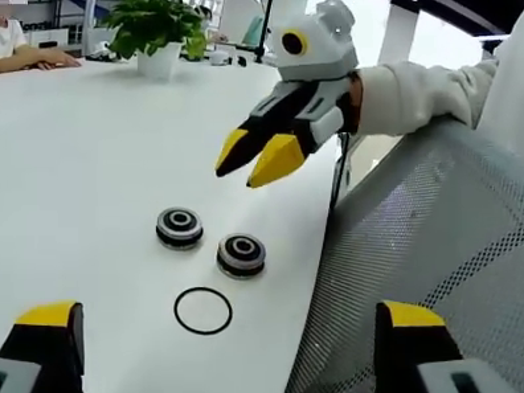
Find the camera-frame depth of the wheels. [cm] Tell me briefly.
Approximately 24.7 centimeters.

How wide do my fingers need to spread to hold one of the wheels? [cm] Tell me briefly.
Approximately 4.1 centimeters.

